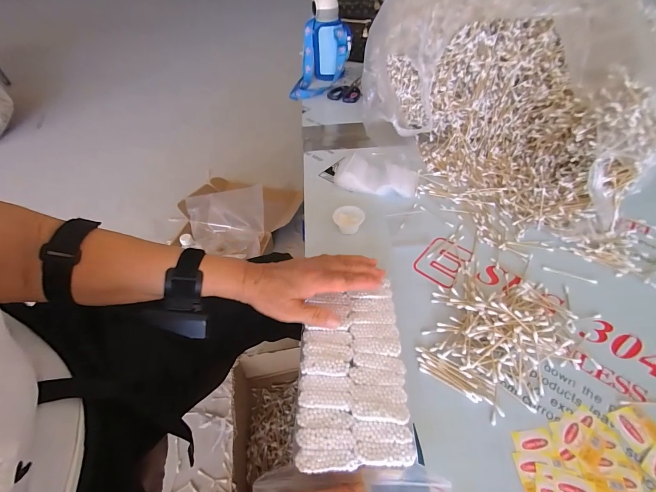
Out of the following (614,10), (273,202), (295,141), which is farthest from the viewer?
(295,141)

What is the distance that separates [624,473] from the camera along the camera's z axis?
0.327 meters

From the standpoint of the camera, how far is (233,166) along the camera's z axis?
2.035 m

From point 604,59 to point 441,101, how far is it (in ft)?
1.089

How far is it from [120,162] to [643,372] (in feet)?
7.040

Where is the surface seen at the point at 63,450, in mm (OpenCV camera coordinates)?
(-214, 165, 256)

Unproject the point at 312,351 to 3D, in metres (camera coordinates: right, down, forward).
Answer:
(-0.017, 0.116, 0.348)

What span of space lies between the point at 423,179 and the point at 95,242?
55.3 cm

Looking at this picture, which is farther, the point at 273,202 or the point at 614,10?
the point at 273,202

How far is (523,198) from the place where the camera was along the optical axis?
581mm

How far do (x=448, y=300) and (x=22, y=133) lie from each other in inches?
84.19

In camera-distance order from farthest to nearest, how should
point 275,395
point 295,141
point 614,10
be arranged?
point 295,141 → point 275,395 → point 614,10

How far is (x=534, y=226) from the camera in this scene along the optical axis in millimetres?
546

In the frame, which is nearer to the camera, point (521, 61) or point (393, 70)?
point (521, 61)

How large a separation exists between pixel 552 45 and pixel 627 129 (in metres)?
0.273

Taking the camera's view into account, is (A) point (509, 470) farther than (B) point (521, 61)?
No

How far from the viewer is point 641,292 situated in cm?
46.1

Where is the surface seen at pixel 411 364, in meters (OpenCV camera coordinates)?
(0.108, 0.153, 0.408)

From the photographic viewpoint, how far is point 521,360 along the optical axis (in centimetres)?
39.7

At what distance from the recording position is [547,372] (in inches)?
15.52

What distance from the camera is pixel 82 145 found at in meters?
1.688

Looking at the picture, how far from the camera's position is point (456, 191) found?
61.5 cm

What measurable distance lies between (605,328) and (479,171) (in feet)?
1.129
